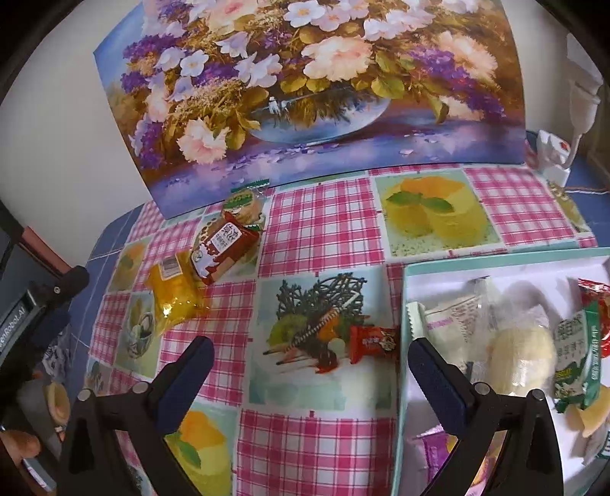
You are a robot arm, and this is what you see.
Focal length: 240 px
**Given 100 mm, is the flower painting at (313, 88) nearer the camera than that? Answer in JSON.**
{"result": false}

**Given 400 mm, is the pink-checked tablecloth at (324, 228) nearer the camera than that? Answer in JSON.**
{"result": true}

**Given 72 mm, is the small red sweet wrapper at (371, 343) nearer the camera than that? Answer in JSON.**
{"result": false}

**Given 100 mm, is the spot at (466, 150) nearer the camera than that? Answer in JSON.**
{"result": false}

**Given 500 mm, is the spot at (152, 358) nearer the camera than that? Answer in JSON.**
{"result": true}

**Given 80 mm, is the spot at (475, 359) nearer the camera than that? Answer in JSON.**
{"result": false}

**how far away is the spot at (275, 422) from the camera in this shot
(in millimeters) Answer in JSON.**
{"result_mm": 154}

